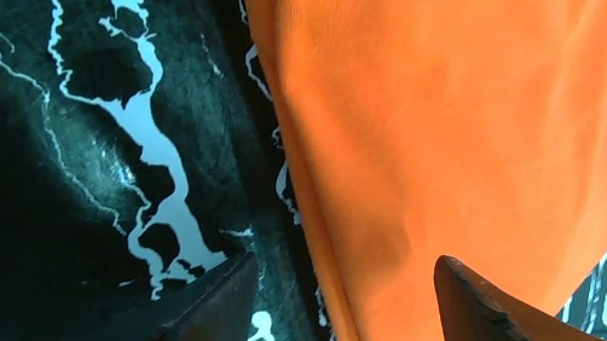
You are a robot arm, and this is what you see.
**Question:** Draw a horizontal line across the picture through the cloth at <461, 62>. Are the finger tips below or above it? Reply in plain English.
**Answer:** The finger tips appear below the cloth at <461, 62> in the picture.

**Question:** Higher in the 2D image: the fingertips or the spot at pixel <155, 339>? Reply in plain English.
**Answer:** The fingertips are higher in the 2D image.

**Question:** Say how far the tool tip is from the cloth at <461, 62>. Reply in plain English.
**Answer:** The distance from the fingertips to the cloth at <461, 62> is 7.4 cm.

